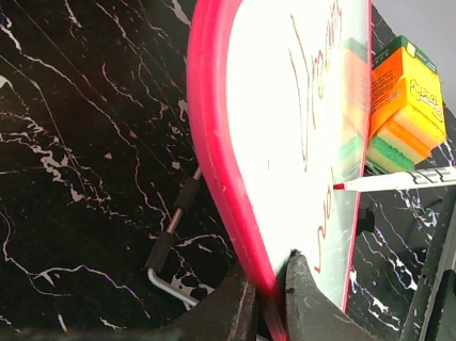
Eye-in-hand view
Left/right direction to push the small metal hex key at <171, 290> to the whiteboard at <283, 112>: right.
The whiteboard at <283, 112> is the target; the vertical direction the small metal hex key at <171, 290> needs to travel in the image is up.
the depth move for the small metal hex key at <171, 290> to reach the whiteboard at <283, 112>, relative to the camera, is closer
